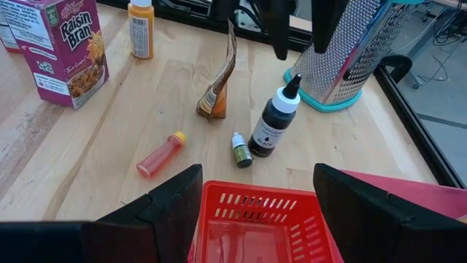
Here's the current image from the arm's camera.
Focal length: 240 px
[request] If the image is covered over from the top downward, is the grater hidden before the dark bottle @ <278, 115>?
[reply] yes
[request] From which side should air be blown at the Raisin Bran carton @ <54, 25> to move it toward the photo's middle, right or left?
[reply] left
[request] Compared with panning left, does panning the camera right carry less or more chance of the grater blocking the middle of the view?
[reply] more
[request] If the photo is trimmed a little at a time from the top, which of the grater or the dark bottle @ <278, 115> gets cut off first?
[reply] the grater
